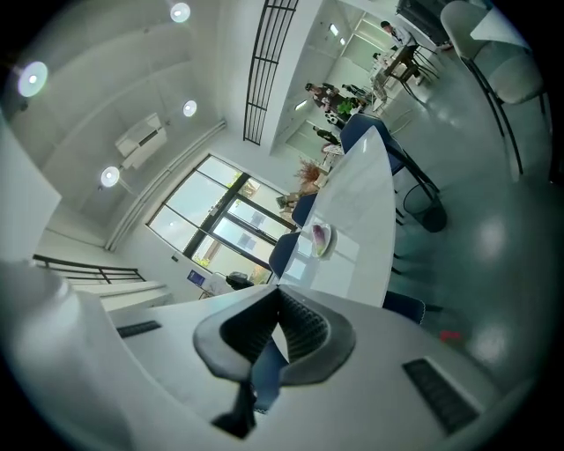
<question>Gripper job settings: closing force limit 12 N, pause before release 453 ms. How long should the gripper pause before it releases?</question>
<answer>It should pause for 453 ms.</answer>
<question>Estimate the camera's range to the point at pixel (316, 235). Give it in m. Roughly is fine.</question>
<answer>0.5 m.</answer>
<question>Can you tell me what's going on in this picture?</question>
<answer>A fisheye view from a gripper shows a long white table with blue chairs in a bright, high-ceilinged room, with large windows and a few people in the background.</answer>
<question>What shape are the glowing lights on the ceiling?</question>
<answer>They are round.</answer>
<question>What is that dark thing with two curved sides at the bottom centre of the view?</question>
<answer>It's the gripper's pair of jaws.</answer>
